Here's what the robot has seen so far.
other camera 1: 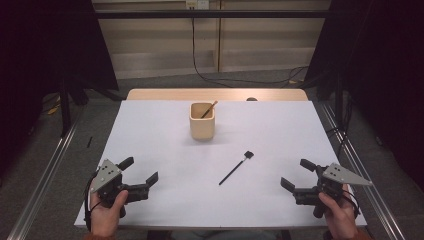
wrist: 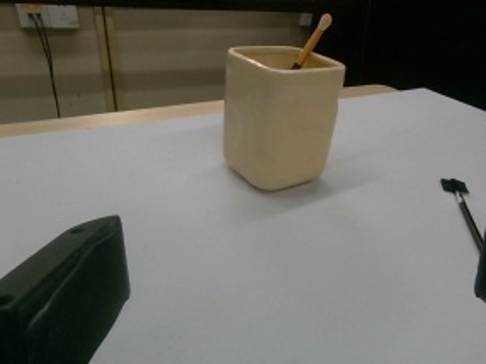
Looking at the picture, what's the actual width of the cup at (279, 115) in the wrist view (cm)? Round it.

10

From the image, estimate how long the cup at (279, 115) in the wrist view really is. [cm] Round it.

14

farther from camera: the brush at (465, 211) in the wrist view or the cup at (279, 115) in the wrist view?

brush

